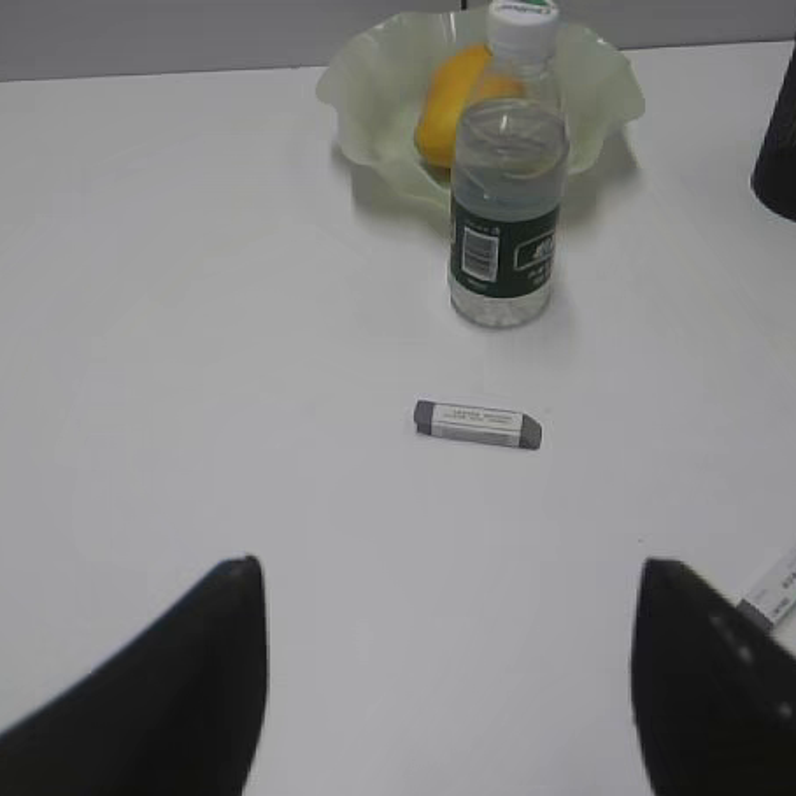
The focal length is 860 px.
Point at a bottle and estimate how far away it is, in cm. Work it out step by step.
Position in the image: (511, 139)
Edges: (454, 155), (565, 169)
Size in the image = sqrt((565 - 454)^2 + (169 - 155)^2) = 112 px
Real size: about 5.5 cm
Depth = focal length * real size / size in the image = 860 * 5.5 / 112 = 42.2 cm
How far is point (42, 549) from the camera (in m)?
0.398
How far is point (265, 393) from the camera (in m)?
0.460
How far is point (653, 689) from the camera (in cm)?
11.0
